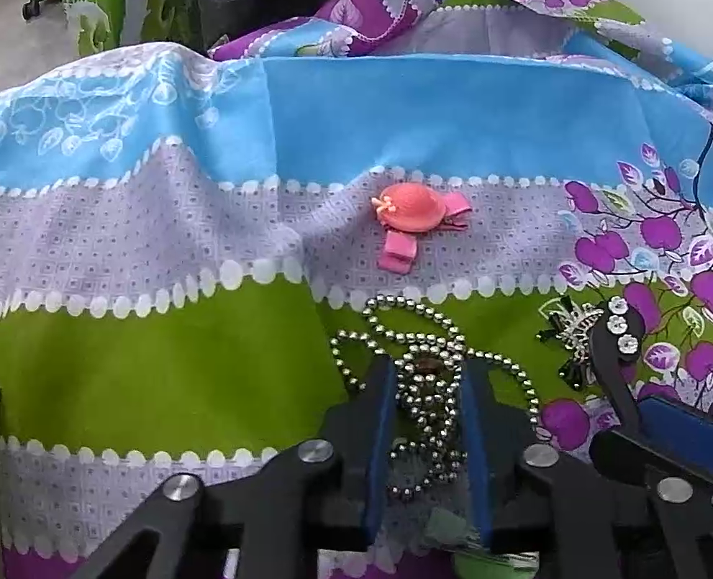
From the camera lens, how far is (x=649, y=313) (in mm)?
158

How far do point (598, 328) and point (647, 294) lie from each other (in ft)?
0.158

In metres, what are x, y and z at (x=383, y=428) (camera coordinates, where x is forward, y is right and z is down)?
(0.090, 0.005, 0.029)

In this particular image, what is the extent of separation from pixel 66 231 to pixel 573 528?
0.573 ft

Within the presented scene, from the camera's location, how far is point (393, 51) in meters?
0.356

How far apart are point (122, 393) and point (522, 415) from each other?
11.1 cm

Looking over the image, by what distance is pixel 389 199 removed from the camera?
0.507ft

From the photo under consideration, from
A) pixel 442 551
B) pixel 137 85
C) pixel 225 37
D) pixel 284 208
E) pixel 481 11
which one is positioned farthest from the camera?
pixel 225 37

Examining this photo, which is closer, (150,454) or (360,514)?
(360,514)

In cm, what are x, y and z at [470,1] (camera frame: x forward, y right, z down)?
(34.9, 10.1, -27.7)

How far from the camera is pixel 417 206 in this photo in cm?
15.5

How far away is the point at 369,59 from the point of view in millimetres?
174

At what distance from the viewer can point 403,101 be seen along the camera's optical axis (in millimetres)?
180

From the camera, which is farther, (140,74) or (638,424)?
(140,74)

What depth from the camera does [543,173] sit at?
0.619 ft

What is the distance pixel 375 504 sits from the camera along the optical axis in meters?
0.074

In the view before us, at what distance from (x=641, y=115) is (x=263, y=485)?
0.258m

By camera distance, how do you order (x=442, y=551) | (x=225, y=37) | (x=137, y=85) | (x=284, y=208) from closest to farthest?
(x=442, y=551) → (x=284, y=208) → (x=137, y=85) → (x=225, y=37)

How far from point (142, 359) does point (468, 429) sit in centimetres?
9.4

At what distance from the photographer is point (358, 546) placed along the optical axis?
6.8cm

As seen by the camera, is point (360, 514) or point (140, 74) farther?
point (140, 74)

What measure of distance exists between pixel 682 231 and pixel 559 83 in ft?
0.332

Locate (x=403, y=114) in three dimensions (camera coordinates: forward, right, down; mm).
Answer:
(180, 19, -76)
